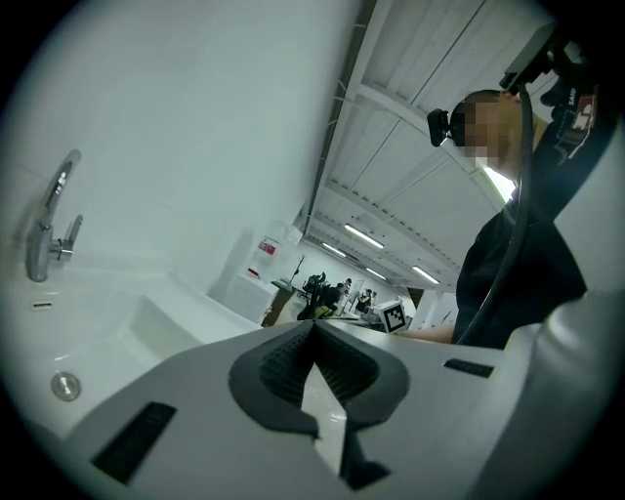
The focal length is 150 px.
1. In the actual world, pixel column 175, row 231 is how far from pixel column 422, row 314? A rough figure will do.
approximately 6.8 metres
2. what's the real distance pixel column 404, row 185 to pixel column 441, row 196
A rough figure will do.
approximately 0.6 metres
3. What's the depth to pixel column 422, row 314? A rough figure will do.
approximately 4.6 metres
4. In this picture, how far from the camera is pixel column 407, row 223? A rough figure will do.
approximately 2.8 metres
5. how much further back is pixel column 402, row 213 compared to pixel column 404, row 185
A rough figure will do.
approximately 0.6 metres
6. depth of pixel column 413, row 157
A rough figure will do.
approximately 1.5 metres
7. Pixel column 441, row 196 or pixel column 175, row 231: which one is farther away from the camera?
pixel column 441, row 196
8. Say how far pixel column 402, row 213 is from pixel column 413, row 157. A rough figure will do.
approximately 1.3 metres
